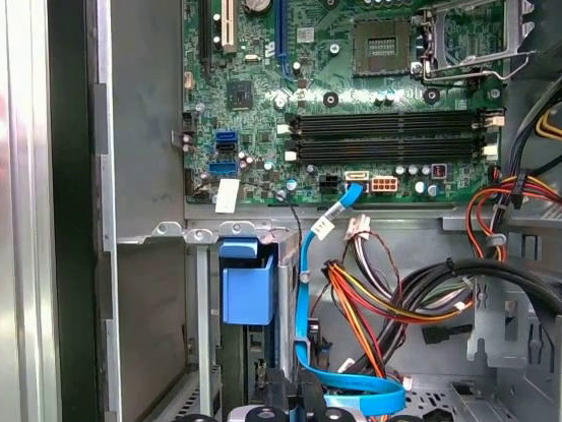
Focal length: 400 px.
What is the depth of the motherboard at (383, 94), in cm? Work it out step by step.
True span ≈ 24.7 cm
Edges: (184, 94), (502, 94)
Span in the image = 502 - 184 = 318 px
Depth = focal length · true span / span in the image = 400 · 24.7 / 318 = 31.1 cm
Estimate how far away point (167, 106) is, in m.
0.310
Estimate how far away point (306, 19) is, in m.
0.318
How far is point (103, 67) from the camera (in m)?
0.184
